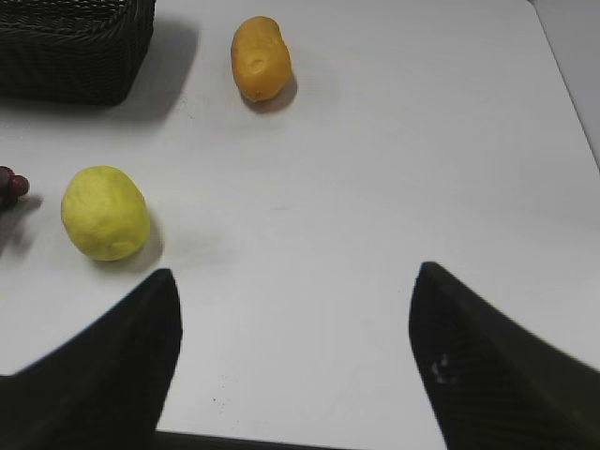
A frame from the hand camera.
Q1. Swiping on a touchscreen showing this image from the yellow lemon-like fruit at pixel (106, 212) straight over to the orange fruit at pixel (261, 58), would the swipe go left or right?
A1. Right

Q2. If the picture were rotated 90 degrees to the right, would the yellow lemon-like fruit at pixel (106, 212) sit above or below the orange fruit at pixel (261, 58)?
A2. Above

